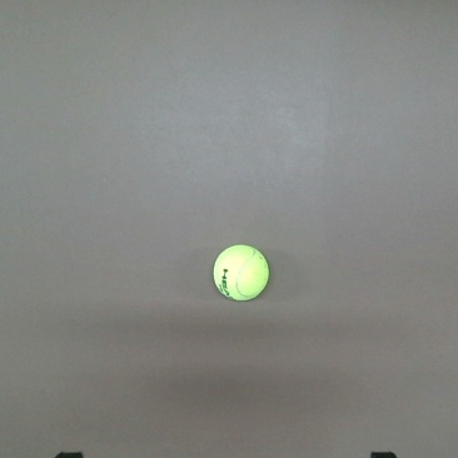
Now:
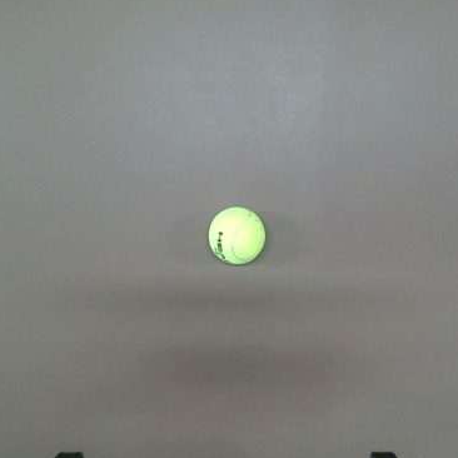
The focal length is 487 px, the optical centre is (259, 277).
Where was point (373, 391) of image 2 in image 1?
[374, 426]
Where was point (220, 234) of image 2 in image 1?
[225, 271]
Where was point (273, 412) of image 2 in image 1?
[274, 447]
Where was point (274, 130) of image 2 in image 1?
[279, 171]
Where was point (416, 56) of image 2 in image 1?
[415, 103]
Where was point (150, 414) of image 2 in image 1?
[152, 448]
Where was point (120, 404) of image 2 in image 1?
[122, 437]
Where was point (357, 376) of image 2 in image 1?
[358, 411]
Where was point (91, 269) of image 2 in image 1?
[98, 303]
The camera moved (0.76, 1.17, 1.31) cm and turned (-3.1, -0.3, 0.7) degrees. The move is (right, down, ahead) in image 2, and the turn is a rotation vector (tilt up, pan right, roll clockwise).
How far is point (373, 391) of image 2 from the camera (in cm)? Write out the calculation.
Same point in image 1: (374, 426)
Lens distortion: small
Corrected for the turn = (374, 426) rotated by (3.1, 0.3, -0.7) degrees = (377, 396)
Shift in y = 396 - 391 = 5 px, too small to triangulate
Estimated depth ≈ 64.1 cm
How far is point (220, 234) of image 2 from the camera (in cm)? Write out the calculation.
Same point in image 1: (225, 271)
Lens distortion: small
Corrected for the turn = (225, 271) rotated by (3.1, 0.3, -0.7) degrees = (227, 245)
Shift in y = 245 - 234 = 11 px
Pixels from centre = 245 - 277 = -32 px
Depth = (focal length · move down - pixels from centre · move ahead) / shift = (487 · 1.17 - (-32) · 1.31) / 11 = (569.79 - (-41.92)) / 11 = 611.71 / 11 = 55.6 cm
